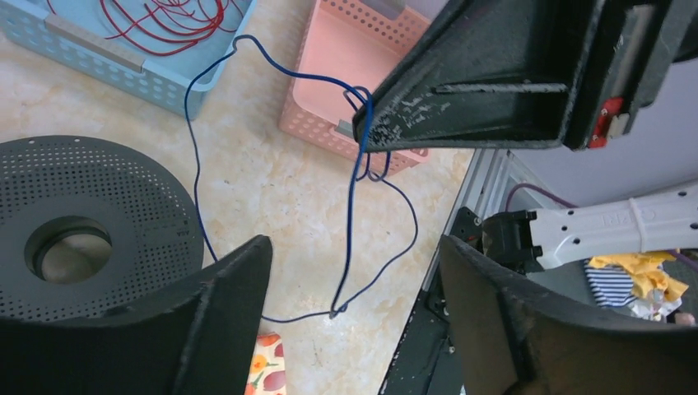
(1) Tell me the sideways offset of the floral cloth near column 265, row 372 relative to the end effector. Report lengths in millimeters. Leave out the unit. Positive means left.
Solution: 90
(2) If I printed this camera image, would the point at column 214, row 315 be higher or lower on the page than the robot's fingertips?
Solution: lower
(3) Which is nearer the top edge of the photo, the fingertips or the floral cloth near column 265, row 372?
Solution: the fingertips
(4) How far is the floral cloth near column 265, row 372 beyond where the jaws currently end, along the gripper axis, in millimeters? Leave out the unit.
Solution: 14
